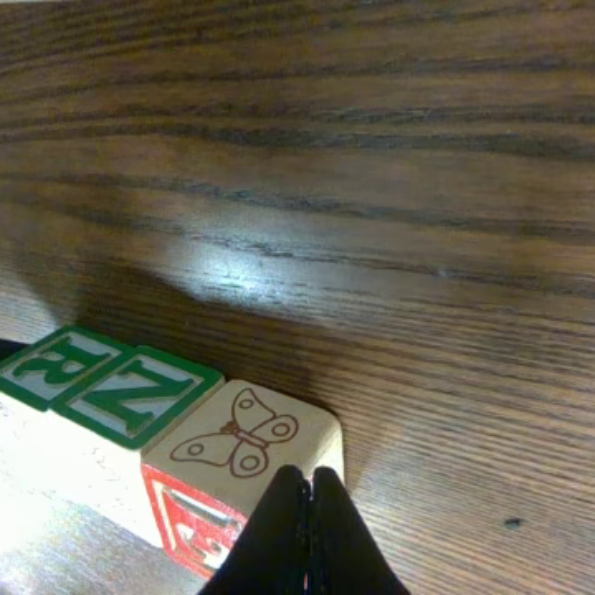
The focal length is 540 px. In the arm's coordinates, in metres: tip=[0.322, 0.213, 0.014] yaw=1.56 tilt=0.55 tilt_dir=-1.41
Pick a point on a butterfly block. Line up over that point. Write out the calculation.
Butterfly block: pixel (253, 430)
Going straight down, the gripper lands at: (359, 415)
Gap right in the picture ~ -0.018 m
Gap up in the picture ~ -0.002 m
Picture right, in the arm's axes = (cos(yaw), sin(yaw)) = (cos(1.56), sin(1.56)) = (0.011, 1.000)
Picture up, in the arm's axes = (-sin(yaw), cos(yaw)) = (-1.000, 0.011)
Move = gap right * picture right + gap up * picture up = -0.018 * (0.011, 1.000) + (-0.002) * (-1.000, 0.011) = (0.002, -0.018) m
Target = tip + move = (0.322, 0.213) + (0.002, -0.018) = (0.324, 0.195) m
Length of the move = sqrt(0.002**2 + (-0.018)**2) = 0.018 m
Lined up before moving (within 0.02 m)? 0.018 < 0.02, so yes
